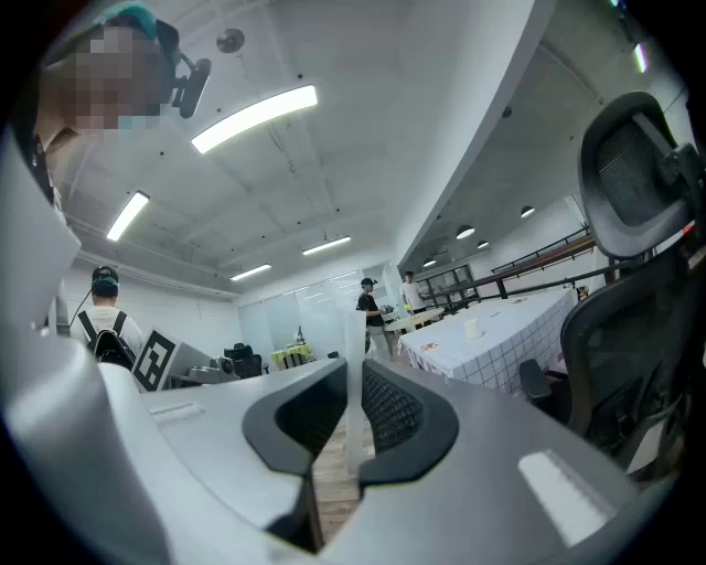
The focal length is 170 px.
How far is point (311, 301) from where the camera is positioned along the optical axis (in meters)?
4.80

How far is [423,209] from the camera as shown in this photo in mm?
2441

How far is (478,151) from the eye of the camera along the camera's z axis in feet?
3.85

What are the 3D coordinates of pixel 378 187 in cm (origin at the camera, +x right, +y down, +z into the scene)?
(56.9, -216.3, 362.0)

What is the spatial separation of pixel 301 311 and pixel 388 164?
438.5 cm

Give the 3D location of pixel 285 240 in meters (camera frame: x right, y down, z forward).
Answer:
(-1.860, -1.033, 4.197)

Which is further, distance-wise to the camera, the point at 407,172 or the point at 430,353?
the point at 407,172

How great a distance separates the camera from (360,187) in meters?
3.50

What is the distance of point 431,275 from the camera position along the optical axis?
690.4 centimetres

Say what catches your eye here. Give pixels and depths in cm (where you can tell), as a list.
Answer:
- clear straw (352, 411)
- cup (472, 328): 73.9 cm

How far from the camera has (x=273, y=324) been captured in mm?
4709

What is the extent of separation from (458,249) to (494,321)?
6.63 meters

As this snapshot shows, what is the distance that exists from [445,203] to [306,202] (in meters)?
2.85

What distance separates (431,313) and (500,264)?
6633 mm

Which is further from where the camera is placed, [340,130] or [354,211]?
[354,211]

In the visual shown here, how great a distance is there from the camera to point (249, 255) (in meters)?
4.30

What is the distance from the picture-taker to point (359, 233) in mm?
5058

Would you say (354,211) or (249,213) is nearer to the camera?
(249,213)
